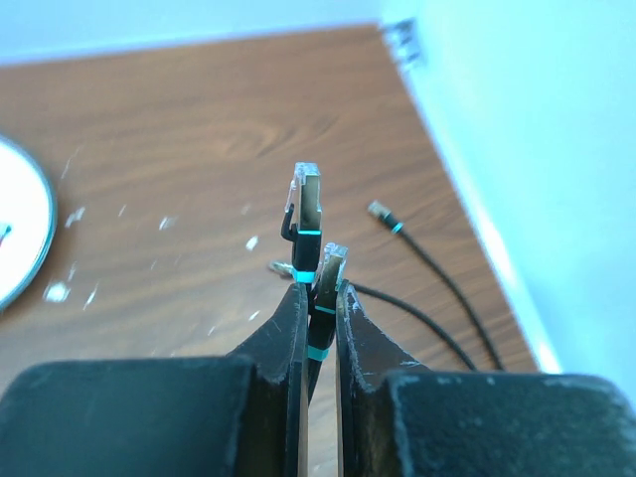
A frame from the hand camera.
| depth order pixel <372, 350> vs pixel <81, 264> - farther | Pixel <81, 264> |
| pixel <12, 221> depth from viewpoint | 362 millimetres |
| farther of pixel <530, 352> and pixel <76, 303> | Pixel <530, 352> |
